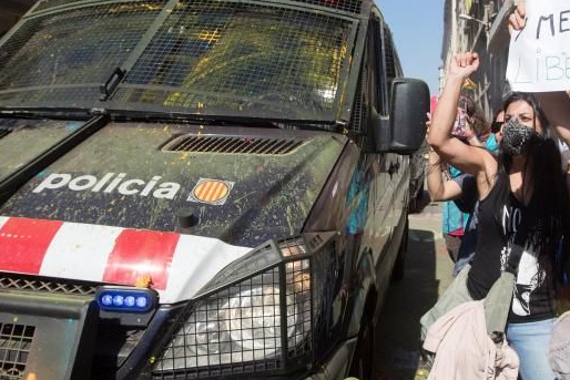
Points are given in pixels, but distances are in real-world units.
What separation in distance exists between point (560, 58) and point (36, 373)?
81.8 inches

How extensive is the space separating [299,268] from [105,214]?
0.72 meters

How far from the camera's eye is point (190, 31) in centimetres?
388

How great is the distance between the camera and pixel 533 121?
3240 millimetres

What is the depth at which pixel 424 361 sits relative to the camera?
5.14 meters

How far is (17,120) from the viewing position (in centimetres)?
359

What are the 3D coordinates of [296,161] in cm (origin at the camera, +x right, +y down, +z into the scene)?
(5, -12, 294)

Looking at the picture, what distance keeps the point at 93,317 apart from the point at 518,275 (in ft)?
6.10

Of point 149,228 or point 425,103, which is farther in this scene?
point 425,103

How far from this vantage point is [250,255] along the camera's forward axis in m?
2.39

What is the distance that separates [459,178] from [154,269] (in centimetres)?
213

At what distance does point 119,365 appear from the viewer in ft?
7.41

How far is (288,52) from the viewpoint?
147 inches

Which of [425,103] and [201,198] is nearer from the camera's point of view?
[201,198]

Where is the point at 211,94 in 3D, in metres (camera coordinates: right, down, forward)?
(-0.35, -0.46, 3.51)

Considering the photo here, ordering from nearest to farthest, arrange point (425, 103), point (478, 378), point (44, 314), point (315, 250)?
point (44, 314), point (315, 250), point (478, 378), point (425, 103)

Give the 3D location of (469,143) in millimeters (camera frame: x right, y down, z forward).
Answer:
(941, -237, 3650)

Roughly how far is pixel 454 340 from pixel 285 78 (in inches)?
59.2

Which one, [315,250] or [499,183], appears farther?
[499,183]

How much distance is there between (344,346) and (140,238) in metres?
0.90

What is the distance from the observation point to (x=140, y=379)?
2.24 meters

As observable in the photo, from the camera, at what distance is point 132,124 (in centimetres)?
342

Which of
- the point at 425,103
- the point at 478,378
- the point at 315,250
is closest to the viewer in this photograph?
the point at 315,250
